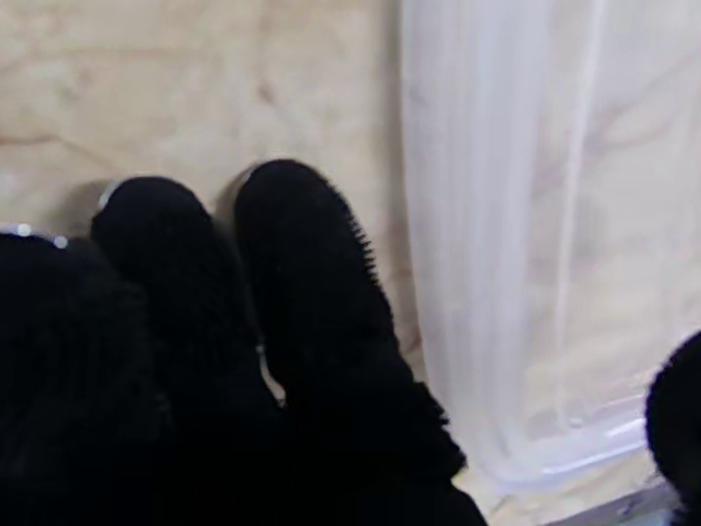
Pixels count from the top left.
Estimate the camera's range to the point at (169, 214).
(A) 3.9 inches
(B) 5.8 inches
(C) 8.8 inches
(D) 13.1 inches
(A)
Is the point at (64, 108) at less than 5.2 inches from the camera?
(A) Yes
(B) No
(A)
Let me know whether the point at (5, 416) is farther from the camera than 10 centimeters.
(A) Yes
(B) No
(B)
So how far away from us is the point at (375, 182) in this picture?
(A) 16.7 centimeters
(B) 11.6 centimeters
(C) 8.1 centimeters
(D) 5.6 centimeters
(B)
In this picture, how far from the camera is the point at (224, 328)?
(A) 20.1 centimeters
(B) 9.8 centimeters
(B)
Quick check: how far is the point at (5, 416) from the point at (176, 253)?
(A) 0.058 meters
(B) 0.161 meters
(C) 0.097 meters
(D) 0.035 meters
(D)
